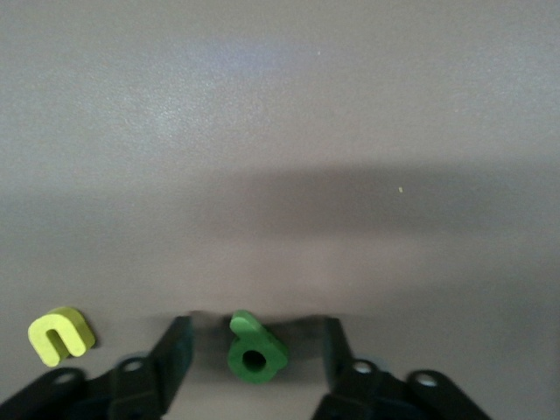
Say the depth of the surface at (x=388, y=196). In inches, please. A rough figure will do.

about 6 inches

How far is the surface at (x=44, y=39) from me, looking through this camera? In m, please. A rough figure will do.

about 0.14 metres

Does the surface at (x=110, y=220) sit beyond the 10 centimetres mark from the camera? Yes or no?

yes

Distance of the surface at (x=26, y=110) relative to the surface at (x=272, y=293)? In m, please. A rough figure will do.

about 0.13 metres

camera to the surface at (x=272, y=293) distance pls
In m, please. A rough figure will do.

about 0.15 metres

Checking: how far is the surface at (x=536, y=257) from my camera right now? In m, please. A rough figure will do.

about 0.15 metres

